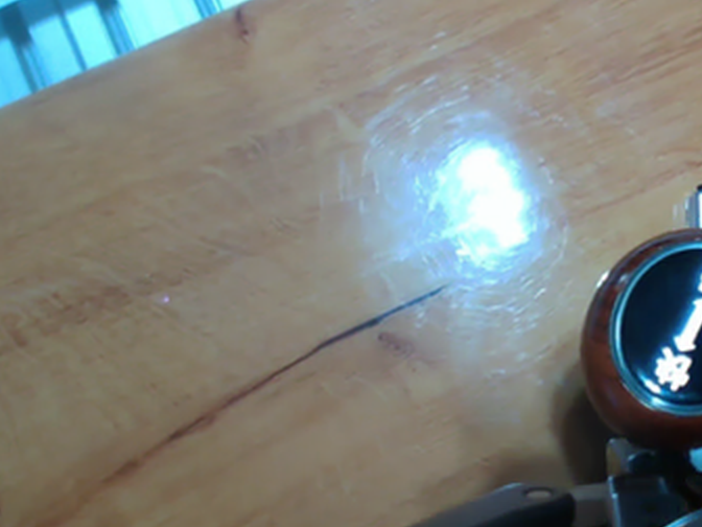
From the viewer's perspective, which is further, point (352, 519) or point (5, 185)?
point (5, 185)

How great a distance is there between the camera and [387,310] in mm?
454

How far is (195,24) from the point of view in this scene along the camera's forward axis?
18.68 inches

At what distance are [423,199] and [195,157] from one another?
112mm

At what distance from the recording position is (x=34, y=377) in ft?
1.560

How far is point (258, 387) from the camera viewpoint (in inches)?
18.13

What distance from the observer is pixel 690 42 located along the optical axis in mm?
439

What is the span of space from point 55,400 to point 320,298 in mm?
133

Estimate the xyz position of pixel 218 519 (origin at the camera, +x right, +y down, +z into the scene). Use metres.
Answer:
(-0.061, 0.120, 0.460)

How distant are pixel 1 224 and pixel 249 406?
148mm

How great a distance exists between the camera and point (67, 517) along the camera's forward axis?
0.470 meters

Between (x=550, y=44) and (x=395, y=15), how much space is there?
7.7 centimetres

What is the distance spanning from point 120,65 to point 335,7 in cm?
10.8

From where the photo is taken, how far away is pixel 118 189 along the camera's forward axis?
1.558 ft

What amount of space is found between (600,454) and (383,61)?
21.5 centimetres

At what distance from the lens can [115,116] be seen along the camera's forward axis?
477 millimetres

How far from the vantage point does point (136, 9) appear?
48.1 cm

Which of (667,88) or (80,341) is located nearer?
(667,88)

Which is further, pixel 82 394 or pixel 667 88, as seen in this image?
pixel 82 394

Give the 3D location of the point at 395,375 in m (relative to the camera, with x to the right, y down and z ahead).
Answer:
(0.021, 0.053, 0.452)

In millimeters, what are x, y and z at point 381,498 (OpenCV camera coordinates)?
(15, 111, 450)
